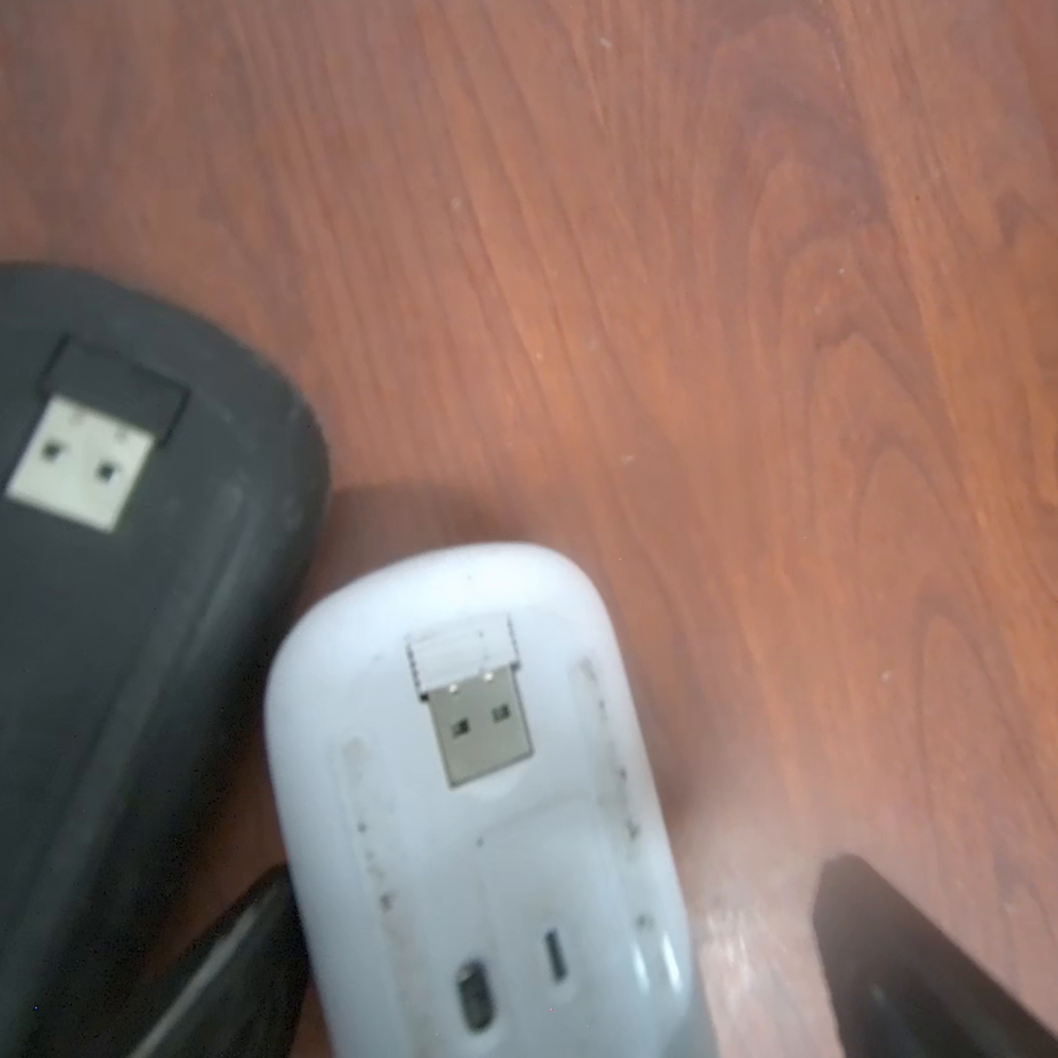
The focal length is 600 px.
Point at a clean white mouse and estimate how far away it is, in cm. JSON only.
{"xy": [475, 833], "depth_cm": 8.0}
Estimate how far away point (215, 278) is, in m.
0.104
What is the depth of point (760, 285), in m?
0.133
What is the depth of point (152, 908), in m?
0.079
